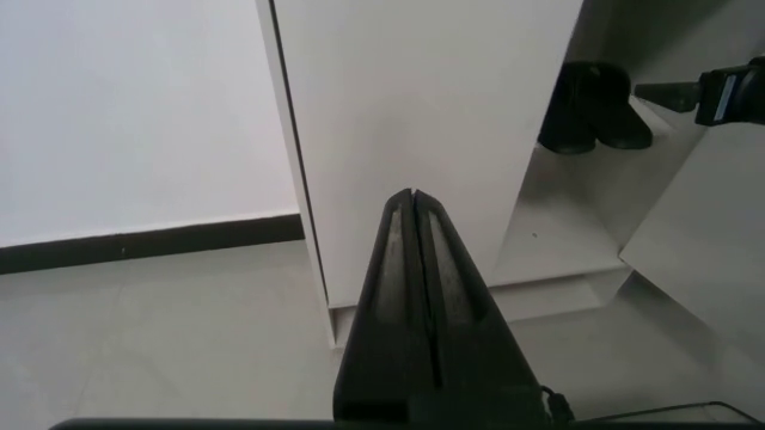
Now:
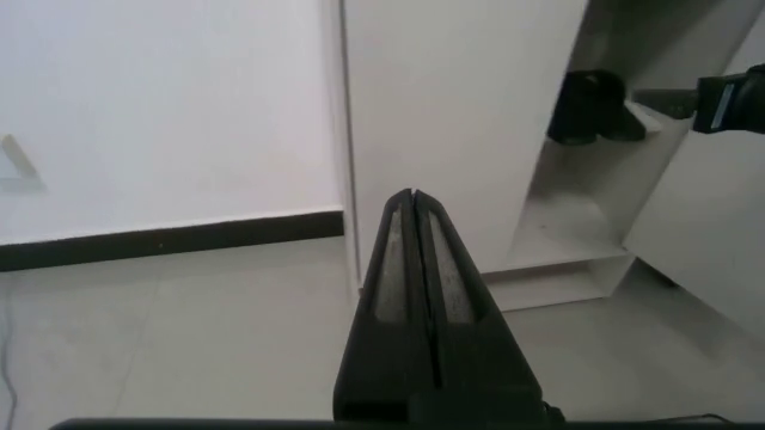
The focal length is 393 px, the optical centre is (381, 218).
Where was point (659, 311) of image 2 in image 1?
[658, 326]
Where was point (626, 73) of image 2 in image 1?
[631, 66]
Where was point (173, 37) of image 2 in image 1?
[102, 21]
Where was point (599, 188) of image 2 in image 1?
[597, 192]
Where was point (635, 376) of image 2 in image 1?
[629, 402]
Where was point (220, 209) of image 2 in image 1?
[179, 213]
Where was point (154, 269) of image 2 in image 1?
[110, 277]
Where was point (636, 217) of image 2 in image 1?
[637, 231]
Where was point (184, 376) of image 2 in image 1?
[136, 400]
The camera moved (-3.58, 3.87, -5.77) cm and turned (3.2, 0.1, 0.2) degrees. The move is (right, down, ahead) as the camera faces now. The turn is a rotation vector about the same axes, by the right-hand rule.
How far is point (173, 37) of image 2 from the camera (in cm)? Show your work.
Same point in image 1: (102, 21)
Lens distortion: small
With the camera's turn undone = (102, 21) rotated by (-3.2, -0.1, -0.2) degrees = (108, 48)
Disparity in x = 108 - 173 = -65 px
Pixels from centre = 108 - 381 = -273 px
Depth = (focal length * move right - pixels from centre * move ahead) / disparity = (393 * (-3.58) - (-273) * (-5.77)) / (-65) = (-1406.94 - 1575.21) / (-65) = -2982.15 / (-65) = 45.9 cm
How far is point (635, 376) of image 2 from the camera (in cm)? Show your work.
Same point in image 1: (629, 402)
Lens distortion: small
With the camera's turn undone = (629, 402) rotated by (-3.2, -0.1, -0.2) degrees = (636, 428)
Disparity in y = 428 - 376 = 52 px
Pixels from centre = 428 - 218 = 210 px
Depth = (focal length * move down - pixels from centre * move ahead) / disparity = (393 * 3.87 - 210 * (-5.77)) / 52 = (1520.91 - (-1211.7)) / 52 = 2732.61 / 52 = 52.6 cm
